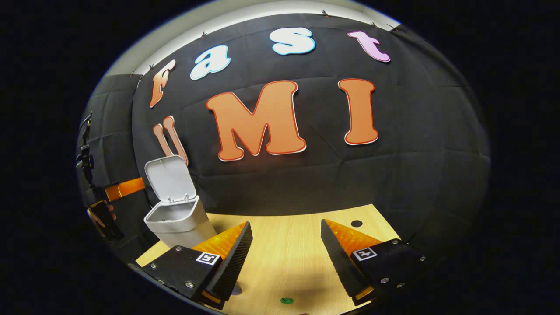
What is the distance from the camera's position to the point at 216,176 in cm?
64.8

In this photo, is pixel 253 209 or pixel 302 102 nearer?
pixel 302 102

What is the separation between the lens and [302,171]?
0.595 m

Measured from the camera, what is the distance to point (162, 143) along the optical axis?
552mm

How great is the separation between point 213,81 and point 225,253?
2.329 ft

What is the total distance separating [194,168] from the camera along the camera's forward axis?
0.638m

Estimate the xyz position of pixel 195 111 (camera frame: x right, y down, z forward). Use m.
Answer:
(-0.404, -0.267, 0.536)

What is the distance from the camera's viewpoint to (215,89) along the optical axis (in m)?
0.511

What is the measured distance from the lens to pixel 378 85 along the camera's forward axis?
41.7cm

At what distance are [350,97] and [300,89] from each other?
20.2 centimetres

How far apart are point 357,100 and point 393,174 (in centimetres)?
44.8

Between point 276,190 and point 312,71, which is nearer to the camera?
point 312,71

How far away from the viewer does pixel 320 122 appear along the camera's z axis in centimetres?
51.4

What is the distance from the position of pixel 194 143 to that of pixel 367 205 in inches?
38.02

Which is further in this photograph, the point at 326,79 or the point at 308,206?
the point at 308,206

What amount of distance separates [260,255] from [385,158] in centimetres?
74.3

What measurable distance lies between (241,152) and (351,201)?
23.49 inches

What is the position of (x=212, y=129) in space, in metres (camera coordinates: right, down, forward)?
(-0.308, -0.161, 0.566)

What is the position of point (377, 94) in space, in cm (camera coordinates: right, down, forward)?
(41.0, -32.5, 43.2)

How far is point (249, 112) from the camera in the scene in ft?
1.726

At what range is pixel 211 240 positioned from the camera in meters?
0.099
